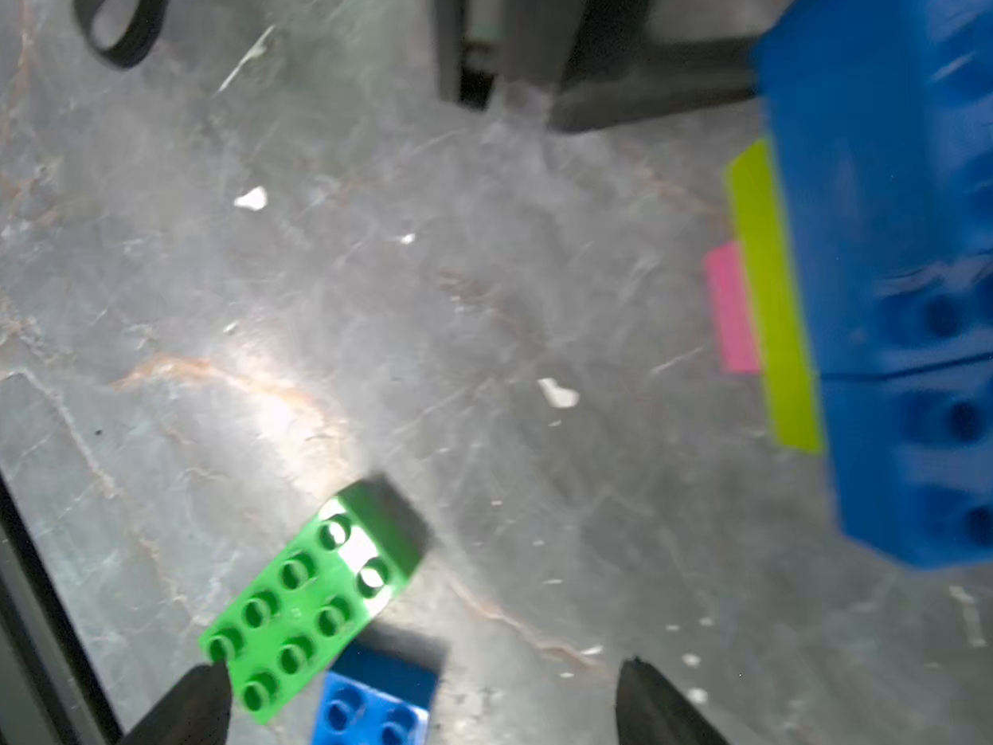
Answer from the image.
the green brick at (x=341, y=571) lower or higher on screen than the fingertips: higher
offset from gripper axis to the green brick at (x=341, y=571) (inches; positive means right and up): [-1.0, -1.0]
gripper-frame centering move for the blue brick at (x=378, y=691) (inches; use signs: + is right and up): [-0.6, -2.1]
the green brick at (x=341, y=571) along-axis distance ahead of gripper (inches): 2.1
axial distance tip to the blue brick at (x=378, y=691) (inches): 1.5
